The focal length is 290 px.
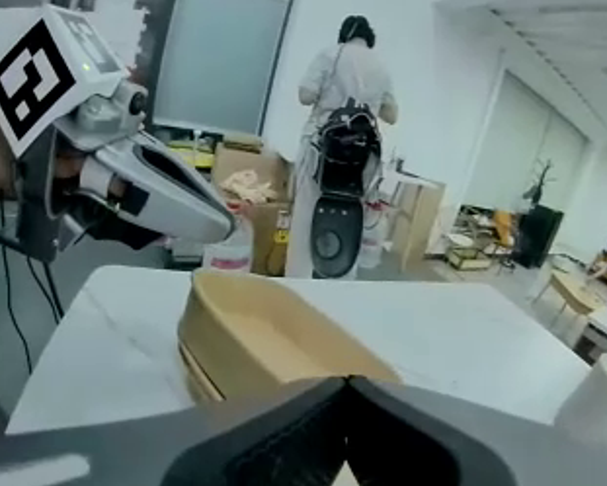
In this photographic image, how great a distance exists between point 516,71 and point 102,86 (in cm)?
411.2

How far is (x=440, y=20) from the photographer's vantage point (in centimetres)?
221.0

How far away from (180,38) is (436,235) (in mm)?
3263

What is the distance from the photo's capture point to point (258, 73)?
229.9cm

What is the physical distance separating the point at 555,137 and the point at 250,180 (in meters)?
4.589

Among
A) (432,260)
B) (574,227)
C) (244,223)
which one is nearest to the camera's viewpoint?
(244,223)

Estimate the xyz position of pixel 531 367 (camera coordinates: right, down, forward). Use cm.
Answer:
(31.5, 18.3, 32.4)

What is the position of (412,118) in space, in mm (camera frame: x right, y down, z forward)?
(1054, -1242, 2632)

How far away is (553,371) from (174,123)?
271.4cm

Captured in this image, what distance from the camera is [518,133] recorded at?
10.524 ft

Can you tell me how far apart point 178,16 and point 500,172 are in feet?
13.379

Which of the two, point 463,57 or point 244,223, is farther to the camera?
point 463,57

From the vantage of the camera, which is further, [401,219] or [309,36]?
[401,219]

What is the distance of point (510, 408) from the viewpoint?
258 mm

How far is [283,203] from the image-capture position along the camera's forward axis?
6.053 ft

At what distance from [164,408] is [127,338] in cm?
9.3

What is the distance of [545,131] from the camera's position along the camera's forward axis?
10.845 feet

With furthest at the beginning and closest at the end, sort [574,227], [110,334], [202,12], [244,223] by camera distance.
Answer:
[574,227] > [202,12] > [244,223] > [110,334]

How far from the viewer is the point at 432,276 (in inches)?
113.23

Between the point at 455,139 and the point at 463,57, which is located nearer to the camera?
the point at 463,57

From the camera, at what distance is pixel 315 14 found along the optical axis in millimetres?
2034

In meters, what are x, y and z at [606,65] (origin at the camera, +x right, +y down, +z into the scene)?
(3.205, -1.956, 1.867)

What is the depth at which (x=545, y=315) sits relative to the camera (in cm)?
245.8
